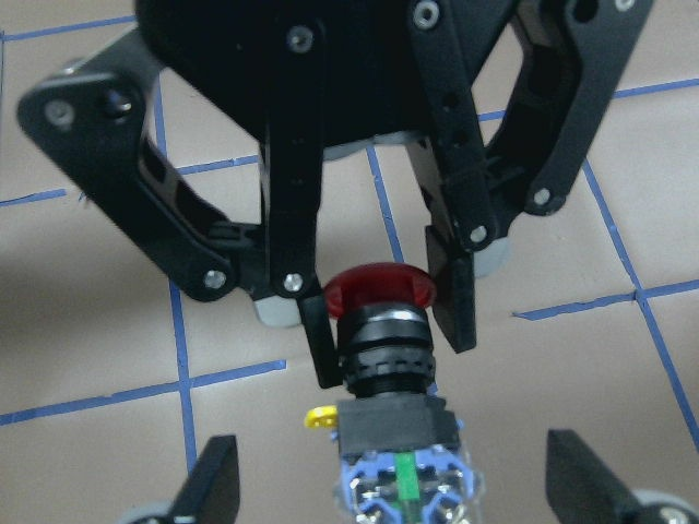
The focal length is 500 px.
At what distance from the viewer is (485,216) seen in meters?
0.15

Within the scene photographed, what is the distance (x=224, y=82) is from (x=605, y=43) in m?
0.10

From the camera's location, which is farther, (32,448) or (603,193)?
(603,193)

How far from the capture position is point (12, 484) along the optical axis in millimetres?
466

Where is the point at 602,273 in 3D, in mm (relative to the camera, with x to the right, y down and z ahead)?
(262, 16, 537)

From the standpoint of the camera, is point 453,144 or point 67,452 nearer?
point 453,144

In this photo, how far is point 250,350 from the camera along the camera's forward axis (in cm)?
50.9

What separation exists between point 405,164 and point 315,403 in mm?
283

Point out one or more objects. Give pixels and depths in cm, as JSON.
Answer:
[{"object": "red cap", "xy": [379, 288], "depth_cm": 16.9}]

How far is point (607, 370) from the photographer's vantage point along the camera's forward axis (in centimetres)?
50.2

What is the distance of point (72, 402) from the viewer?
492mm

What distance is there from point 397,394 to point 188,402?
0.40m

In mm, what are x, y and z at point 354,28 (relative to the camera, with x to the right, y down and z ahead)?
(0, -56, 123)

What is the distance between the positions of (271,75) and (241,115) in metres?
0.01

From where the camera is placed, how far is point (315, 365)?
17.0cm

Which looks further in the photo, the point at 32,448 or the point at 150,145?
the point at 32,448

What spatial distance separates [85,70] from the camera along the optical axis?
0.378ft

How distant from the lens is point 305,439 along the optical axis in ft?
1.57
